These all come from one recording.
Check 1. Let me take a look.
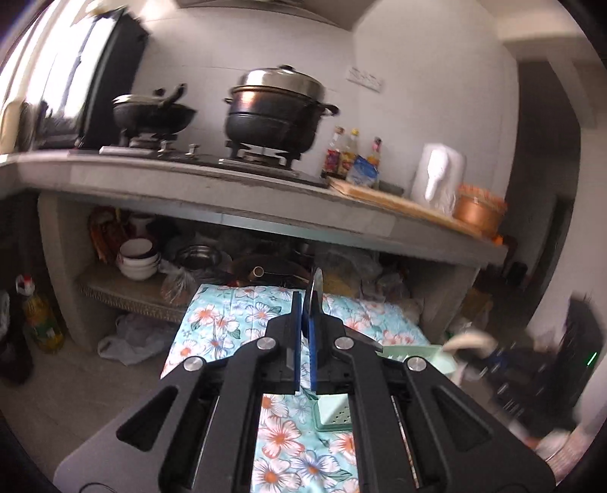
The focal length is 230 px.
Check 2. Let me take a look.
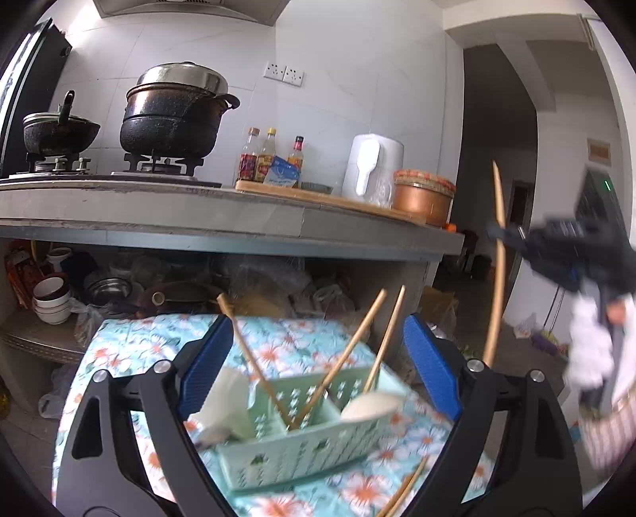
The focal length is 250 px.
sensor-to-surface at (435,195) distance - 64.7 cm
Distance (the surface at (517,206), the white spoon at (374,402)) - 518.2 cm
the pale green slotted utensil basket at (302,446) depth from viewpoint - 15.7 cm
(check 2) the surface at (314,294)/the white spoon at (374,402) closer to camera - the white spoon at (374,402)
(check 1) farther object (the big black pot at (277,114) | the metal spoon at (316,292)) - the big black pot
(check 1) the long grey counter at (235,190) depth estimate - 43.1 cm
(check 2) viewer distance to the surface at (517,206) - 353.1 cm
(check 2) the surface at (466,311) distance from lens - 220.1 cm
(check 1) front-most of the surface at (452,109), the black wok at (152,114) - the black wok at (152,114)
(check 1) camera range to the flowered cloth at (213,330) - 40.6 cm
